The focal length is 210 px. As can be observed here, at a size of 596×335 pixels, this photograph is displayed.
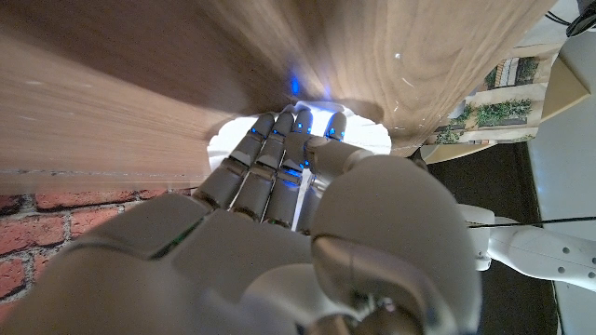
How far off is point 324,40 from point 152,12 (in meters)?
0.07

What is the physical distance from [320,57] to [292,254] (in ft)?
0.30

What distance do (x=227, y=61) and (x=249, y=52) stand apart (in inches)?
0.48

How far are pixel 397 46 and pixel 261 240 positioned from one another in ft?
0.37

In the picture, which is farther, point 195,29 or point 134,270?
point 195,29

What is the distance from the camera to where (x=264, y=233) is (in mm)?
69

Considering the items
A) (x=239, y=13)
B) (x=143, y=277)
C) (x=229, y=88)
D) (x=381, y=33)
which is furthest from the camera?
(x=229, y=88)

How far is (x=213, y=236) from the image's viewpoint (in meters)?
0.06

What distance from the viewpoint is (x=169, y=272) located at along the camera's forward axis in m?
0.05

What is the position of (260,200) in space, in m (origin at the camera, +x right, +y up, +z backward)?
(-0.017, -0.013, -0.103)

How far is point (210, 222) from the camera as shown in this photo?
0.219 feet

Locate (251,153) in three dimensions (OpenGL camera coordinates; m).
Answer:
(-0.024, 0.010, -0.116)

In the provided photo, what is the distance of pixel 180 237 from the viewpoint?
61 millimetres

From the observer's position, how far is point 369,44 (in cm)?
10.3

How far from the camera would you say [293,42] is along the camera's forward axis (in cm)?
9.4

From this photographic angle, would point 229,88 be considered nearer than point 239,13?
No

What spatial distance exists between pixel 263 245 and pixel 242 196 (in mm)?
39

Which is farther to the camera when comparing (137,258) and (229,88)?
(229,88)

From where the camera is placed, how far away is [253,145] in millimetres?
118

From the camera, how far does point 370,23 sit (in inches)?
3.56

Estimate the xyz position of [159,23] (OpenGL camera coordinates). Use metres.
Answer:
(-0.049, 0.050, -0.075)

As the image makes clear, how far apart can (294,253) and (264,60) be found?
8.6cm

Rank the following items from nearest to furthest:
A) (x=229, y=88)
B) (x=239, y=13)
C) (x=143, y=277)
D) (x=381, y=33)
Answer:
(x=143, y=277)
(x=239, y=13)
(x=381, y=33)
(x=229, y=88)
